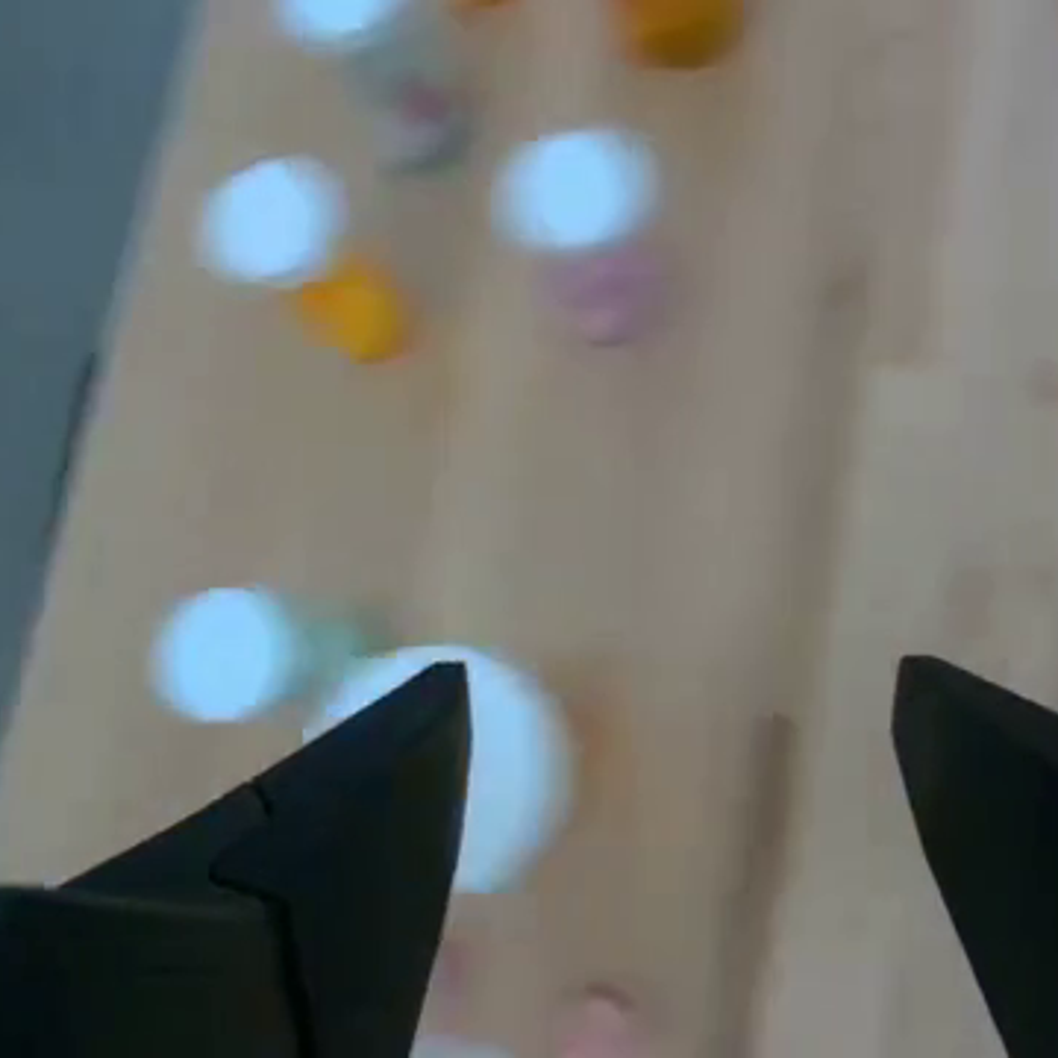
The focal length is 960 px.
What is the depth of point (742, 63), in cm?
25.5
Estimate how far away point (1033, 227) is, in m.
0.390
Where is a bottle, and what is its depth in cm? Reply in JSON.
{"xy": [274, 207], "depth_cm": 19.5}
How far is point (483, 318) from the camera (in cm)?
25.2
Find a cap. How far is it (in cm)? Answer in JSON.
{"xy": [574, 189], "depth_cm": 19.0}
